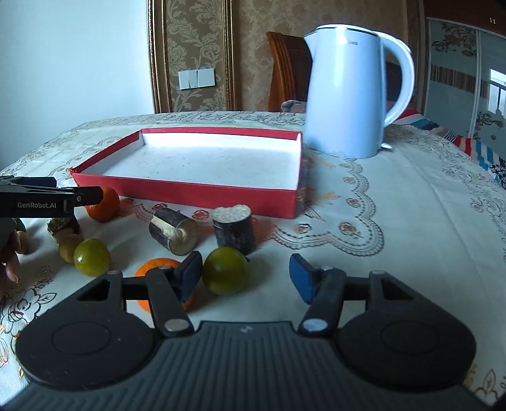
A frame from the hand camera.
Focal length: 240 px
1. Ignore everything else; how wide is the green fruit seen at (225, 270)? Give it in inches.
1.3 in
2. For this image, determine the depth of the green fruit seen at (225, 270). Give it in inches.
5.7 in
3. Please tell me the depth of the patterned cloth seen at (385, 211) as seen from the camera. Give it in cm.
23.6 cm
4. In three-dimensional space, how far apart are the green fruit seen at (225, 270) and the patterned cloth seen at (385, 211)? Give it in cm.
19.9 cm
